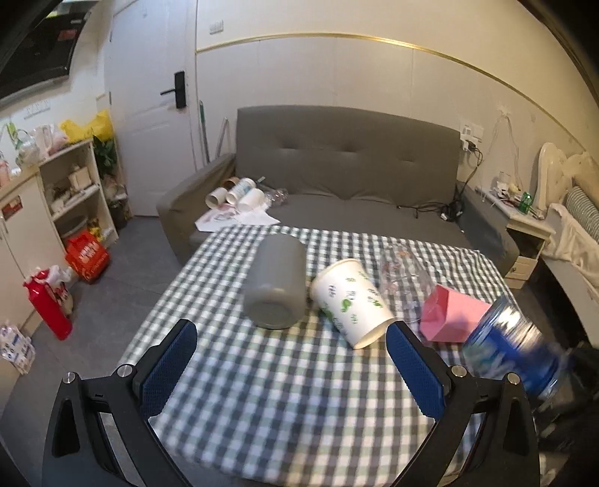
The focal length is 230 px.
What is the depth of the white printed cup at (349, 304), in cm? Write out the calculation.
Actual span: about 6.0 cm
Endpoints: (328, 318), (376, 288)
Span in pixels = sqrt((376 - 328)^2 + (318 - 288)^2) = 57 px
Distance = focal length * actual span / span in pixels = 230 * 6.0 / 57 = 24.2 cm
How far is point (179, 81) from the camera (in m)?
0.968
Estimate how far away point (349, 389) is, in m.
0.195
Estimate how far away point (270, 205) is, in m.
0.986
